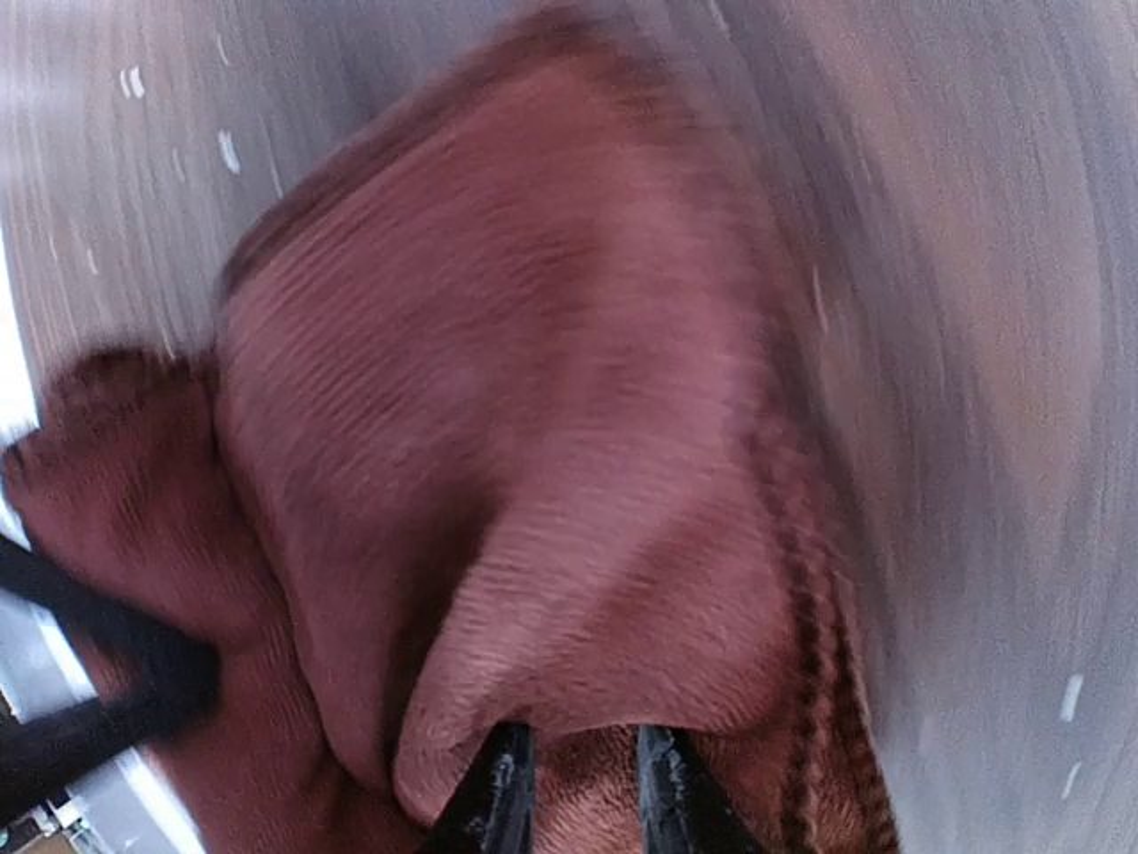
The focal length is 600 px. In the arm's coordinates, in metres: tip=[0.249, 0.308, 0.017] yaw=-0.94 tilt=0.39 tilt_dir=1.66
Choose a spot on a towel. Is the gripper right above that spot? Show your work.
Towel: pixel (516, 410)
Where the gripper would land: (602, 718)
Gap right in the picture ≈ -0.010 m
Gap up in the picture ≈ 0.058 m
Picture right, in the arm's axes = (cos(yaw), sin(yaw)) = (cos(-0.94), sin(-0.94)) = (0.590, -0.808)
Picture up, in the arm's axes = (-sin(yaw), cos(yaw)) = (0.808, 0.590)
Move = gap right × picture right + gap up × picture up = -0.010 × (0.590, -0.808) + 0.058 × (0.808, 0.590) = (0.041, 0.042) m
Goal = tip + move = (0.249, 0.308) + (0.041, 0.042) = (0.290, 0.350) m
Length of the move = √(0.041² + 0.042²) = 0.059 m
Lined up (within 0.02 m)? 0.059 ≥ 0.02, so no
